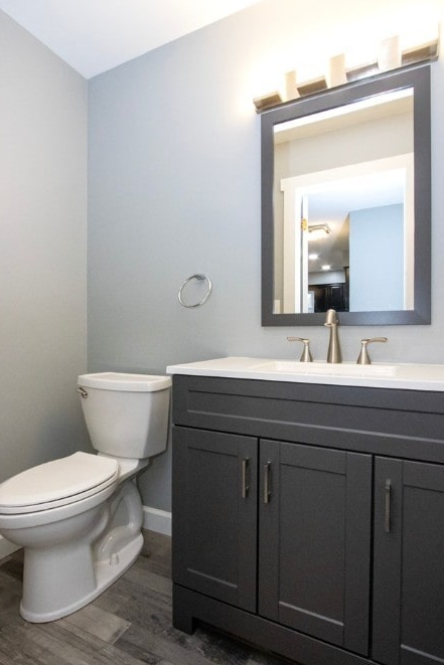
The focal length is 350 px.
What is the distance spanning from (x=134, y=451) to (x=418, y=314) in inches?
51.3

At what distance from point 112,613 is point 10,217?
1.73 meters

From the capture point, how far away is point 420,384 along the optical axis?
0.88 metres

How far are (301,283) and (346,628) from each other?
116cm

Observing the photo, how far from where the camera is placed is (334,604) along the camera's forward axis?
0.97 meters

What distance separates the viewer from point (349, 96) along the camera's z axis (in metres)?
1.40

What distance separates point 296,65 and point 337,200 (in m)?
0.60

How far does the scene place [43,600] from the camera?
124 cm

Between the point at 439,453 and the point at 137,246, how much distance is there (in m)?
1.62

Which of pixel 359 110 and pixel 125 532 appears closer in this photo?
pixel 359 110

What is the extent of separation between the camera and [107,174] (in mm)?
2009

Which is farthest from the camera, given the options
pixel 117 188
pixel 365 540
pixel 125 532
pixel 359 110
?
pixel 117 188

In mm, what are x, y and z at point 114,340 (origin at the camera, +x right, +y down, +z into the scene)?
(-611, 45, 1980)

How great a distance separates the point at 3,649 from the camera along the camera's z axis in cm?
112

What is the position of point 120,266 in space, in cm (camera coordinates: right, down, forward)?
(-57, -37, 197)

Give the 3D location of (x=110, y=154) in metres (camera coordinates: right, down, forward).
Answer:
(-0.64, -1.01, 2.00)

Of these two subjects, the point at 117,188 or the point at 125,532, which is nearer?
the point at 125,532

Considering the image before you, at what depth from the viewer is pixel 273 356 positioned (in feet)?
5.10

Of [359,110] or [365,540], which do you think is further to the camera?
[359,110]

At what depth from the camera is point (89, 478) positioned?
1310 millimetres

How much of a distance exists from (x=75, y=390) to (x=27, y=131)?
1.36 meters

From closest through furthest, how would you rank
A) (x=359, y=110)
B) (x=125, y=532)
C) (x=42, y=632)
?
(x=42, y=632) → (x=359, y=110) → (x=125, y=532)

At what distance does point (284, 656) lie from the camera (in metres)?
1.06
